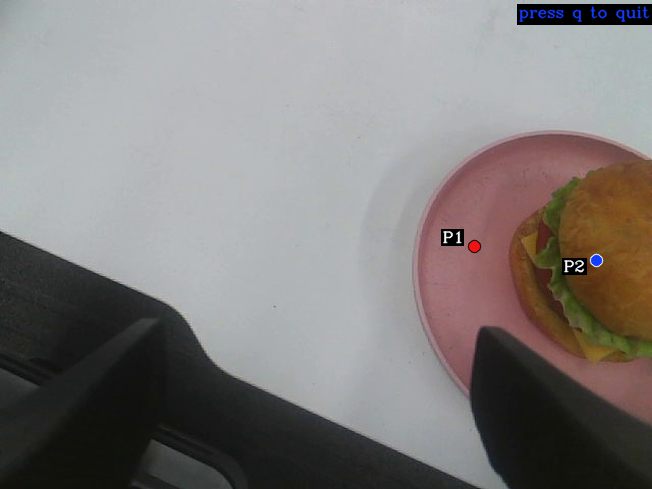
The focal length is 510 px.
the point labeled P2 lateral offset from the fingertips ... Right: 5.5 inches
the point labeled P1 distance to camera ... 13.4 inches
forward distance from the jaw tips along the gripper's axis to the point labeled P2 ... 5.3 inches
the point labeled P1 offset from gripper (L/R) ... Right: 4.1 inches
